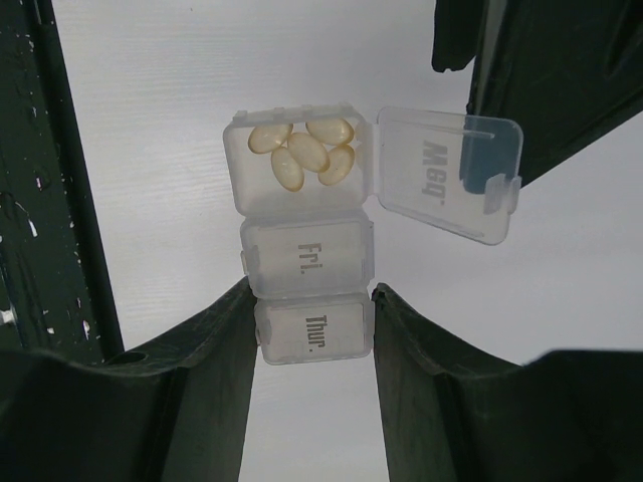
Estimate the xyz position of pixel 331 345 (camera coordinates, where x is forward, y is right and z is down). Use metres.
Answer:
(0.132, 0.003, 0.035)

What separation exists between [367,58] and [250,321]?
27.8 cm

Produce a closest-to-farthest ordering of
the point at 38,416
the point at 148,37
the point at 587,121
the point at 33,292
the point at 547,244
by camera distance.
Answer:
the point at 38,416 < the point at 587,121 < the point at 148,37 < the point at 33,292 < the point at 547,244

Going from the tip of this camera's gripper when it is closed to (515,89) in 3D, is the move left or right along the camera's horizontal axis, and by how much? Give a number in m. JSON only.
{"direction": "right", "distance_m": 0.042}

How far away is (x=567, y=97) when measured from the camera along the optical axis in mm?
79

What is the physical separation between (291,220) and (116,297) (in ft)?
0.946

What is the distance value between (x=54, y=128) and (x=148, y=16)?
11.4cm

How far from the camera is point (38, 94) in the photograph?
29.9 cm

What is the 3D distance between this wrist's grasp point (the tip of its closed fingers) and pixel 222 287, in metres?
0.218

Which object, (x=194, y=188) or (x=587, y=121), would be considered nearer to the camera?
(x=587, y=121)

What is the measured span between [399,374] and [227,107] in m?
0.286

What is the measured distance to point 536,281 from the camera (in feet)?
1.289

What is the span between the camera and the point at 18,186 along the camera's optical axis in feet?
1.010

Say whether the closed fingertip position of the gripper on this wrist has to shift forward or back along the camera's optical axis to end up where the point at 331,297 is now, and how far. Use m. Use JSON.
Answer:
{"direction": "back", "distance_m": 0.026}

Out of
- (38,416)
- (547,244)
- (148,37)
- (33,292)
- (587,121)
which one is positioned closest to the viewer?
(38,416)

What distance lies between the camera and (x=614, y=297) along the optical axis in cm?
41.0

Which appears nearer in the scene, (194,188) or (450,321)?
(194,188)

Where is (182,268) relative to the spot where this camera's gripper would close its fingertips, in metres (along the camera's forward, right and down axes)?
(0.191, -0.119, 0.006)

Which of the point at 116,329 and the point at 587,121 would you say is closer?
the point at 587,121

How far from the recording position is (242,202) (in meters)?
0.109

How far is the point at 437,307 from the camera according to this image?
0.382 meters

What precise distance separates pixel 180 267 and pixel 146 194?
6.8cm

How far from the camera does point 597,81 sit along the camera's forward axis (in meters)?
0.076

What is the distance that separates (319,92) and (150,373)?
0.306m

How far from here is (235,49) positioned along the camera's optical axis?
0.313 metres

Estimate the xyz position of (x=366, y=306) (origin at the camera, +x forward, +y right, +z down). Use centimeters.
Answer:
(12.6, 1.4, 2.1)

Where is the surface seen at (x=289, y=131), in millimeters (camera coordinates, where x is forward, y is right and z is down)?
(101, -9, -28)
